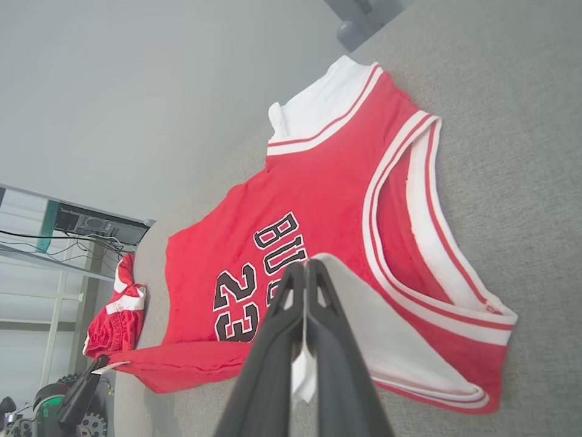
### Going by depth from the camera, is point x=62, y=111 the nearer one relative to point x=152, y=421? Yes or no?
no

### Which is farther out, point x=392, y=53 or point x=276, y=152?
point x=276, y=152

### How much farther off is point x=223, y=91 than point x=578, y=281?
about 49.4 centimeters

